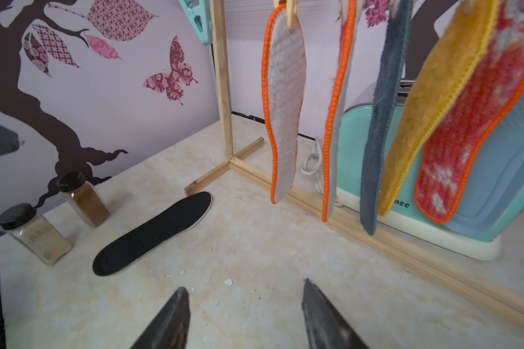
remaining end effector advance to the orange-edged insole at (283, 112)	14.3 cm
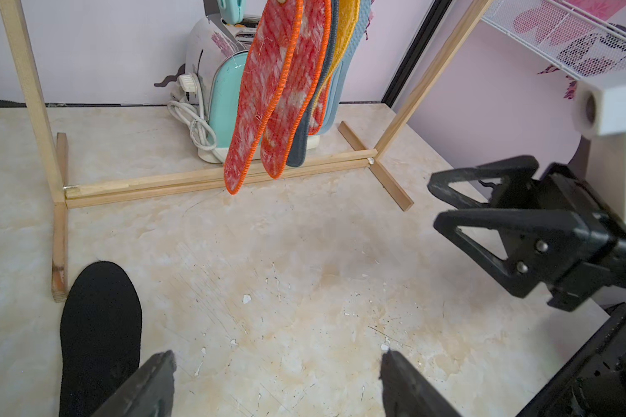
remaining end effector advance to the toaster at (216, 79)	40.2 cm
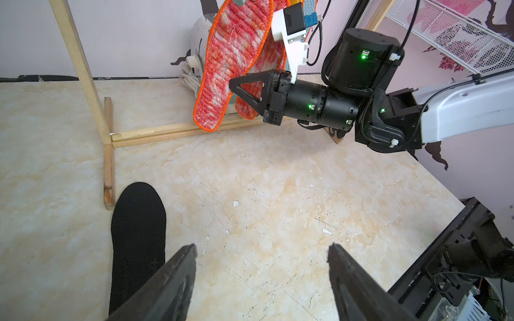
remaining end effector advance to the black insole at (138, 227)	15.1 cm
